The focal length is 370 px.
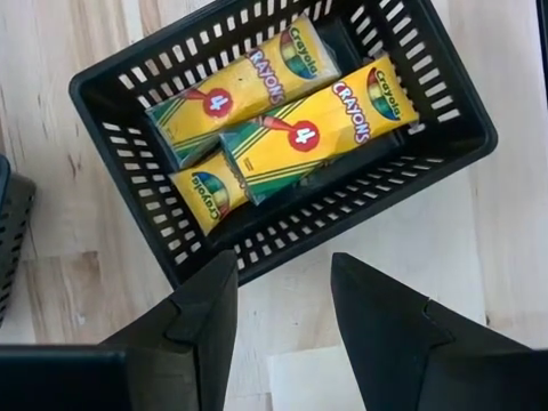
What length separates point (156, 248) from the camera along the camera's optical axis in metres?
0.15

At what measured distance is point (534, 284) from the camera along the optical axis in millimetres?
228

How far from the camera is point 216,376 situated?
2.93 inches

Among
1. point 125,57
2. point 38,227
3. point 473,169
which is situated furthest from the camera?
point 473,169

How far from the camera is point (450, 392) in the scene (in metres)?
0.06

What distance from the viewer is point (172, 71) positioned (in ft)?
0.58

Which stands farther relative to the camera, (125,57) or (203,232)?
(203,232)

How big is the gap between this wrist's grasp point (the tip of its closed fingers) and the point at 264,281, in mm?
107

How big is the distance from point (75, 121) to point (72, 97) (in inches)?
2.37

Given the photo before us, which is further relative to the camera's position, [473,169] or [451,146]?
[473,169]

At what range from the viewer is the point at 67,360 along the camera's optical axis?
3.4cm

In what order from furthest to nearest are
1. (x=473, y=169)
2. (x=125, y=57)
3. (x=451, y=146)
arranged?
(x=473, y=169), (x=451, y=146), (x=125, y=57)

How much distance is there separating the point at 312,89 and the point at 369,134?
0.04m

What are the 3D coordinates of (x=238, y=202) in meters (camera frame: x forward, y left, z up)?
(0.188, 0.019, 0.001)

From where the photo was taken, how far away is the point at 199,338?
0.06m

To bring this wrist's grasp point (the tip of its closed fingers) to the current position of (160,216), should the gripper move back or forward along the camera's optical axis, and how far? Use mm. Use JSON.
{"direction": "forward", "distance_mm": 60}

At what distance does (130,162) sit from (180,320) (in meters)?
0.12

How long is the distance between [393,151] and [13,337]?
24.1 centimetres

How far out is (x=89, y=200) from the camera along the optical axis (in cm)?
20.4

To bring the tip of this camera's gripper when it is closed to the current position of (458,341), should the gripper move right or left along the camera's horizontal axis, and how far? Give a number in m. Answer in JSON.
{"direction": "right", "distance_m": 0.027}

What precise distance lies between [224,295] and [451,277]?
7.33 inches

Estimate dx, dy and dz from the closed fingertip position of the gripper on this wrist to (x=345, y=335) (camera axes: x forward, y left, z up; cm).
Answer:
(-1.5, -1.5, -1.3)

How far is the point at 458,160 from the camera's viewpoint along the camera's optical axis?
16.5cm

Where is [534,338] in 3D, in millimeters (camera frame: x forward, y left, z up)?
(228, -155, -79)

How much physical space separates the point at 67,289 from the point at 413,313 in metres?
0.20

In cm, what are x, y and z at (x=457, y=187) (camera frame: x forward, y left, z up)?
(22.3, -10.6, 1.0)

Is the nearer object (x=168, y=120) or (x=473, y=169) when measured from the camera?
(x=168, y=120)
